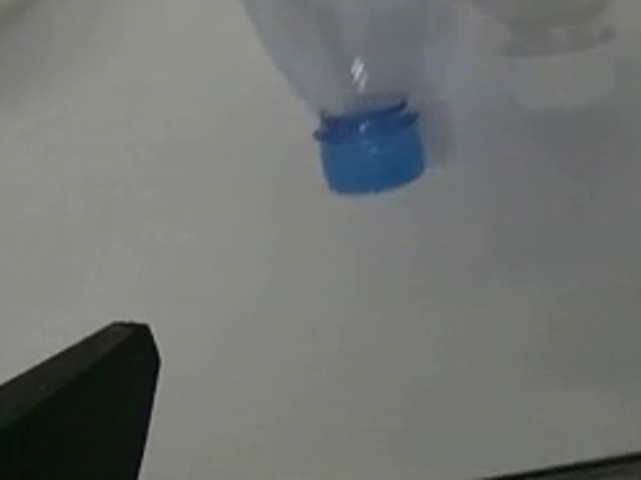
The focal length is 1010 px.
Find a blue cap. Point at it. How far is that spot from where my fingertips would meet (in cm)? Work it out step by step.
Where the fingertips would meet: pixel (451, 341), depth: about 14.9 cm
Blue cap: pixel (375, 155), depth: about 30.0 cm
Ahead = object depth - fingertip depth = 30.0 - 14.9 = 15.1 cm
Right of the fingertips: about -2.5 cm
Down from the fingertips: about -3.3 cm
Total distance = sqrt(ahead^2 + right^2 + down^2) = sqrt(15.1^2 + (-2.5)^2 + (-3.3)^2) = 15.7 cm
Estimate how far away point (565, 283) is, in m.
0.345
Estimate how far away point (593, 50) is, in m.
0.280
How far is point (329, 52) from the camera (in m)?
0.309
